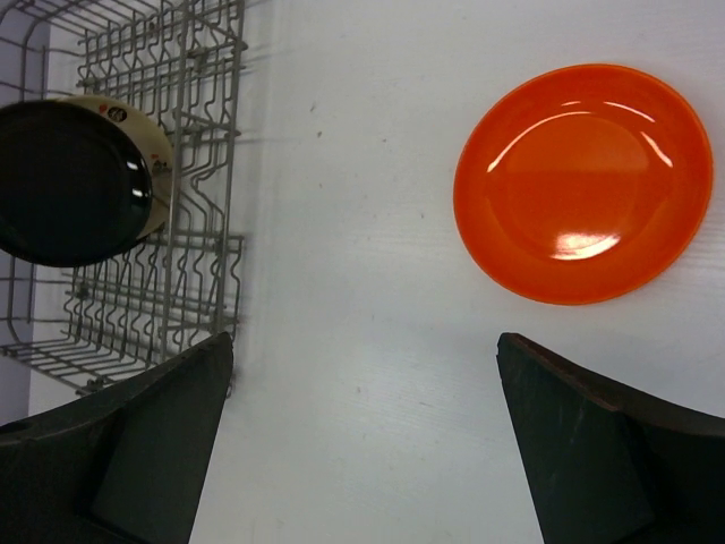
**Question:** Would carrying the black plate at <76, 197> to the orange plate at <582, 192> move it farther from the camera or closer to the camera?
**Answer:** Closer

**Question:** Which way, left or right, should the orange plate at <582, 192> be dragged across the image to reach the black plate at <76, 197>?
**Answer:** Left

